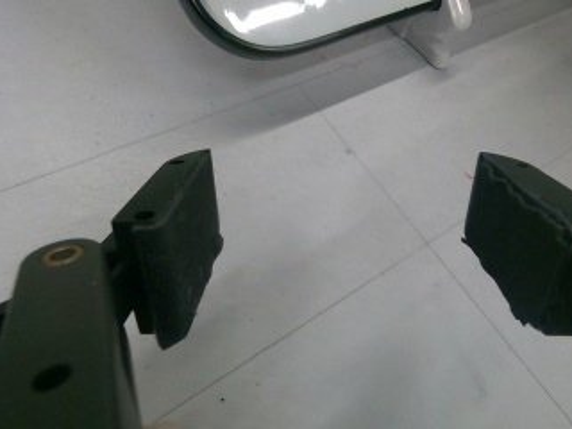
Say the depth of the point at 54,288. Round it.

Roughly 7 centimetres.

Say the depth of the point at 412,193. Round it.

Roughly 15 centimetres.

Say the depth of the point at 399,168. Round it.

Roughly 16 centimetres.

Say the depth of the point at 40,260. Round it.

Roughly 8 centimetres.

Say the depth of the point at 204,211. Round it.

Roughly 10 centimetres.

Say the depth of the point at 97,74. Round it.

Roughly 17 centimetres.

